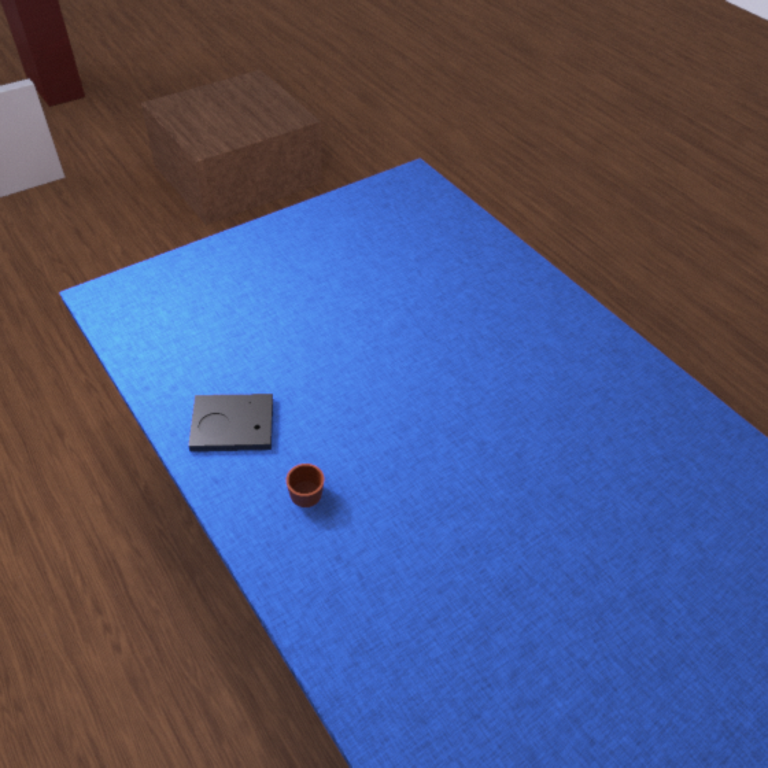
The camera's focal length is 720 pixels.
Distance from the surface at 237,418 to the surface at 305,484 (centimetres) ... 17.3
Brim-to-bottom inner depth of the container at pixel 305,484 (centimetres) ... 4.2
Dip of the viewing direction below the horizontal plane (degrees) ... 50
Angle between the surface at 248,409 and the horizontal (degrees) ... 0
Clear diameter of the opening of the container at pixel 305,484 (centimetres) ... 5.3
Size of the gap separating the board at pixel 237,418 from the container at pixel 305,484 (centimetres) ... 7.8
